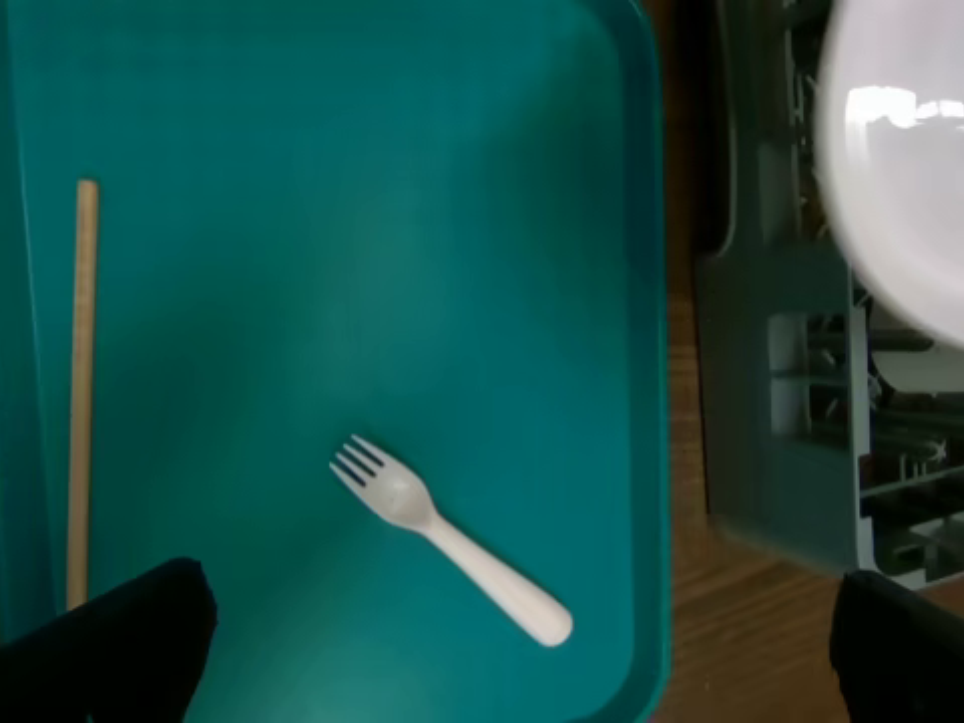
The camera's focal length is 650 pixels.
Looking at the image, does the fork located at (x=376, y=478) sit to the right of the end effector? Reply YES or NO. NO
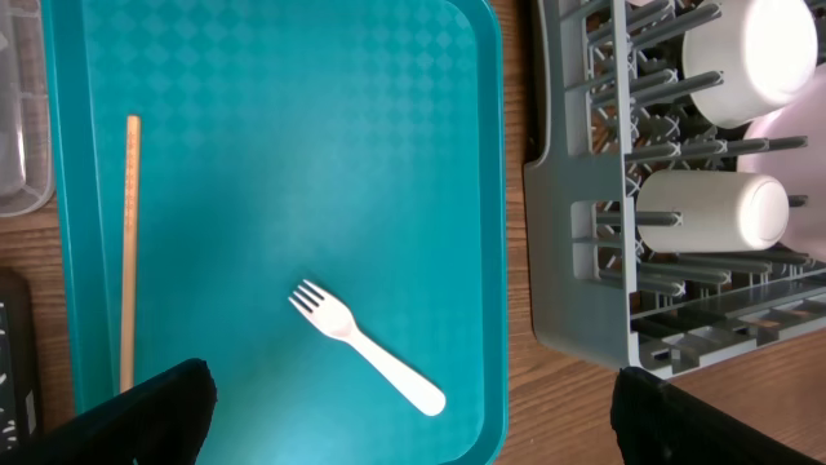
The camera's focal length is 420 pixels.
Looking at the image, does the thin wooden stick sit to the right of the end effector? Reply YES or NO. NO
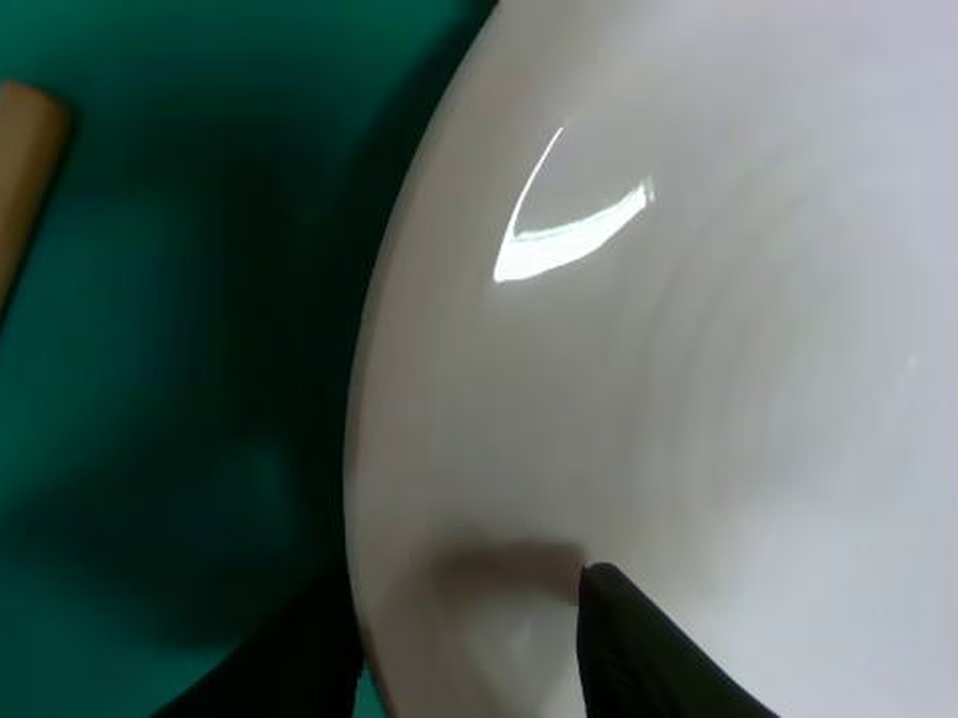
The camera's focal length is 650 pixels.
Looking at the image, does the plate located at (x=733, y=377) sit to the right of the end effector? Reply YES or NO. YES
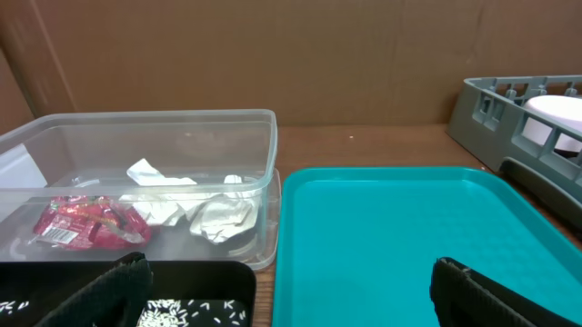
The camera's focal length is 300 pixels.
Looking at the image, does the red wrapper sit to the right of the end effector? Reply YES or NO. NO
